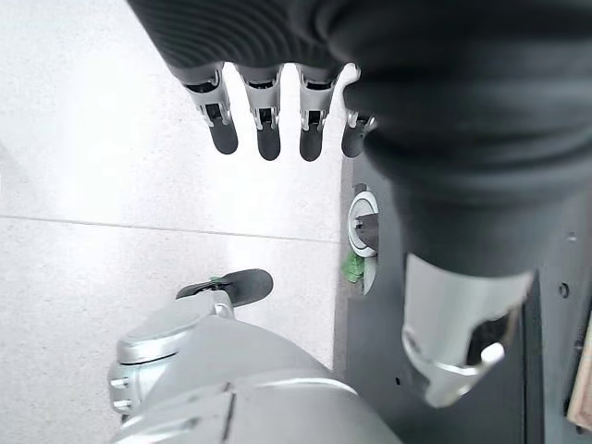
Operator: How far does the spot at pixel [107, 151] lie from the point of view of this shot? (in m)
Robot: ~0.554 m.
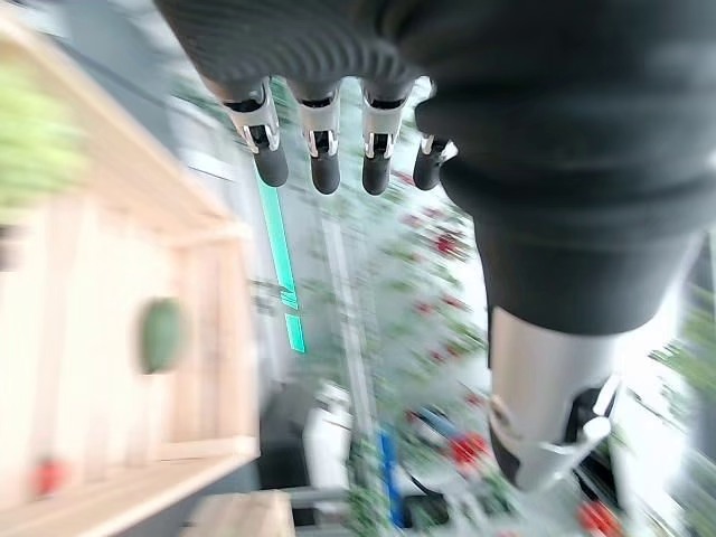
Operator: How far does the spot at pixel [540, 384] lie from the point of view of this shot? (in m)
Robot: ~0.097 m.
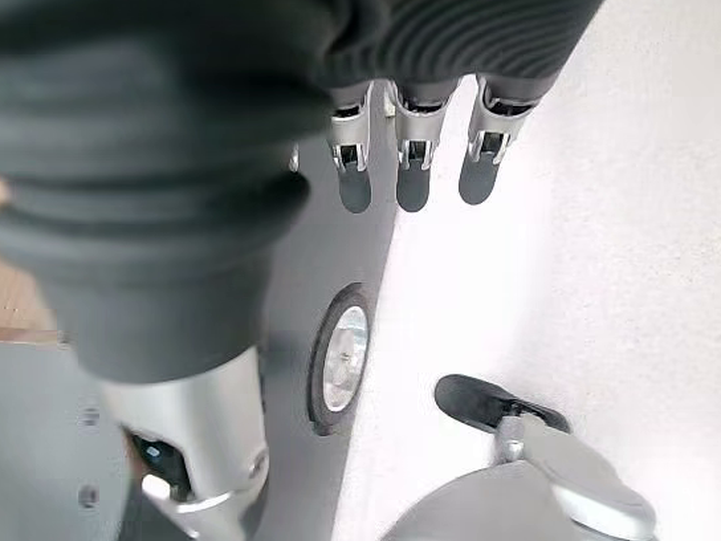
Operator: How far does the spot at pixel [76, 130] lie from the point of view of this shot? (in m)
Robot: ~0.055 m.
